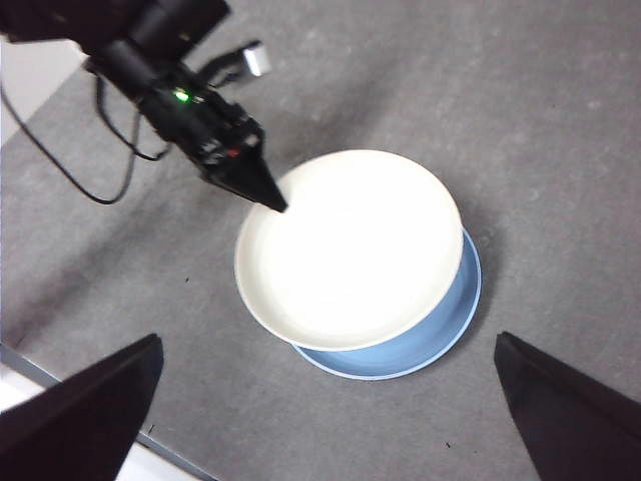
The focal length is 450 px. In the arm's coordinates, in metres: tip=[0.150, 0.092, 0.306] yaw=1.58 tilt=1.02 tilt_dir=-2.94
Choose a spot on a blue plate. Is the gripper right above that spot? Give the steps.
Blue plate: at (441, 321)
Spot straight below the gripper: below the picture
Offset right in the picture ≈ 0.023 m
Offset up in the picture ≈ 0.131 m
Picture right, in the arm's axes = (cos(yaw), sin(yaw)) = (cos(1.58), sin(1.58)) = (-0.009, 1.000)
Picture up, in the arm's axes = (-sin(yaw), cos(yaw)) = (-1.000, -0.009)
Move = offset right × picture right + offset up × picture up = 0.023 × (-0.009, 1.000) + 0.131 × (-1.000, -0.009) = (-0.131, 0.022) m
Goal = tip + move = (0.150, 0.092) + (-0.131, 0.022) = (0.019, 0.114) m
Length of the move = √((-0.131)² + 0.022²) = 0.133 m
Lined up (within 0.02 m)? 0.133 ≥ 0.02, so no
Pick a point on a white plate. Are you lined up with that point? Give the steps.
White plate: at (346, 245)
Spot straight below the gripper: below the picture
Offset right in the picture ≈ -0.050 m
Offset up in the picture ≈ 0.192 m
Picture right, in the arm's axes = (cos(yaw), sin(yaw)) = (cos(1.58), sin(1.58)) = (-0.009, 1.000)
Picture up, in the arm's axes = (-sin(yaw), cos(yaw)) = (-1.000, -0.009)
Move = offset right × picture right + offset up × picture up = -0.050 × (-0.009, 1.000) + 0.192 × (-1.000, -0.009) = (-0.192, -0.052) m
Goal = tip + move = (0.150, 0.092) + (-0.192, -0.052) = (-0.042, 0.040) m
Length of the move = √((-0.192)² + (-0.052)²) = 0.199 m
Lined up (within 0.02 m)? 0.199 ≥ 0.02, so no
